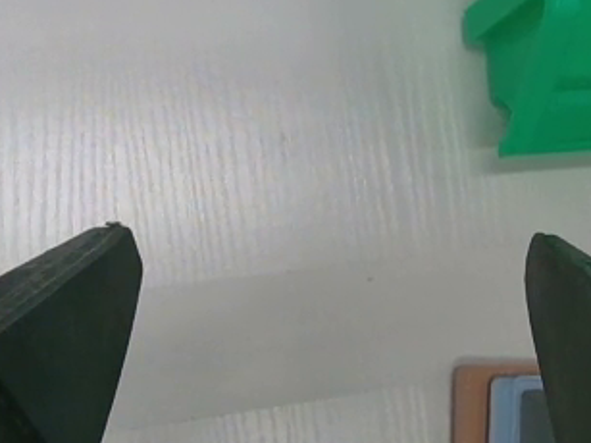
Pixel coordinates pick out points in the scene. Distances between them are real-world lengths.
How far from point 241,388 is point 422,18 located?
6.30 inches

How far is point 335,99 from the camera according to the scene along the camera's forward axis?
29.2cm

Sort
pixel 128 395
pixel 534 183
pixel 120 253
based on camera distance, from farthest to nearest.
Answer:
pixel 534 183 → pixel 128 395 → pixel 120 253

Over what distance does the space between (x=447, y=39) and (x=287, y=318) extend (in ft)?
0.421

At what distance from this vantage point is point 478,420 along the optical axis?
289 mm

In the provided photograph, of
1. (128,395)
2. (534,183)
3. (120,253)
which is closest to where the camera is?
(120,253)

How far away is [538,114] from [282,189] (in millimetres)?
98

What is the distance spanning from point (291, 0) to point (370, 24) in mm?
33

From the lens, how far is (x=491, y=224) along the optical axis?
297 millimetres

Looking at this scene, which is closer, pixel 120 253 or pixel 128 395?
pixel 120 253

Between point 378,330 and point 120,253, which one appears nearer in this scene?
point 120,253

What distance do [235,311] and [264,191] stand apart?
4.5 centimetres

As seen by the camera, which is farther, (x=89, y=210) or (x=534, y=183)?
(x=534, y=183)

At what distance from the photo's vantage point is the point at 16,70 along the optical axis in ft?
0.908

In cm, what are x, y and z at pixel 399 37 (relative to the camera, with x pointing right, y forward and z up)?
(4.2, 29.7, 7.4)

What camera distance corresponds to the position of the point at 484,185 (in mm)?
297

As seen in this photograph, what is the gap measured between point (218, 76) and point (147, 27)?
0.105 ft

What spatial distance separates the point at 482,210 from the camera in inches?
11.68

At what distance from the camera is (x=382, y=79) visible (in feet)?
0.967

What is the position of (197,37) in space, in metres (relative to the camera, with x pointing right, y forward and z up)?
(-0.037, 0.286, 0.070)

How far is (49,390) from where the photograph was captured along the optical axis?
0.112 meters

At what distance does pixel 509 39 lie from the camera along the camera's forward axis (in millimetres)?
268

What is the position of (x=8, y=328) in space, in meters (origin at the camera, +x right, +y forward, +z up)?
(-0.036, 0.099, -0.013)
